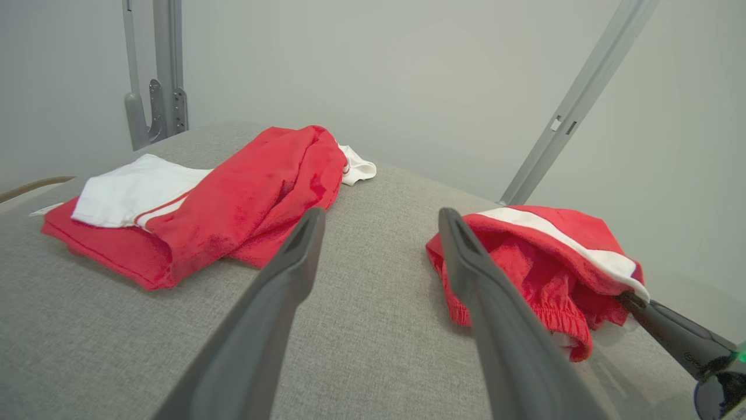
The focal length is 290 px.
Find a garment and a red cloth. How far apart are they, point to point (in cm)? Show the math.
Garment: at (552, 247), depth ≈ 21.9 cm
Red cloth: at (236, 216), depth ≈ 22.8 cm
Offset in the image plane ≈ 24.9 cm
Depth offset = 22.8 - 21.9 = 0.9 cm
Total distance = √(offset in the image plane² + depth offset²) = √(24.9² + 0.9²) = 24.9 cm
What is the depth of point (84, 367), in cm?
15.9
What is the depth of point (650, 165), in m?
0.71
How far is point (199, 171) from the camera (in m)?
0.28
